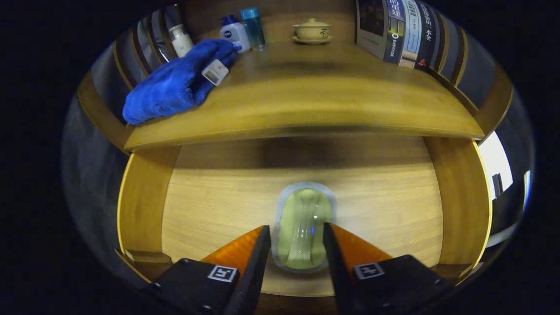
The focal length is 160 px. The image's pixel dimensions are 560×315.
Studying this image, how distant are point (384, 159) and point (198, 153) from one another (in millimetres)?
340

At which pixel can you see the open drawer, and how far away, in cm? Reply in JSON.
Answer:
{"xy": [212, 203], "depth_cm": 23.8}

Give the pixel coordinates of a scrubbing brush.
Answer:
(302, 227)

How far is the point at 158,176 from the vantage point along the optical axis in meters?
0.24

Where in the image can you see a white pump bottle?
(181,39)

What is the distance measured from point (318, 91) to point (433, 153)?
0.803 feet

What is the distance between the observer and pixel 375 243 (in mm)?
160

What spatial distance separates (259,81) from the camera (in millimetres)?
183

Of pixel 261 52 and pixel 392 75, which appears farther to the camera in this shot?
pixel 261 52

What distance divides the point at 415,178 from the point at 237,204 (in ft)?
0.94

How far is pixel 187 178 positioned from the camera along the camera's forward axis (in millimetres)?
272

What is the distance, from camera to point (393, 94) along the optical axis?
0.14 meters

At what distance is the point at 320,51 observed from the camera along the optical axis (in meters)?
0.23

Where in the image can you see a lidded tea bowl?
[313,30]

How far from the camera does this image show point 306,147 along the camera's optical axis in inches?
10.28

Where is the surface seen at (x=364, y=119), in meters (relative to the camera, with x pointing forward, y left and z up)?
(0.122, -0.071, 0.039)

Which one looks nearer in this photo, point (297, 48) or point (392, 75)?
point (392, 75)

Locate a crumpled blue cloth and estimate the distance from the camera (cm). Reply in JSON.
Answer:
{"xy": [173, 84], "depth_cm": 13.4}

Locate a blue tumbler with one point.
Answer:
(253, 27)

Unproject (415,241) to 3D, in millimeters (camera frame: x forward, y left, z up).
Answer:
(141, -195, -140)

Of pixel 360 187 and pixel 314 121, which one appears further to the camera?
pixel 360 187

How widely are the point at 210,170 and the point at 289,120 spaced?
7.88 inches

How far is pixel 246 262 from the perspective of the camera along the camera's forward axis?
0.251ft
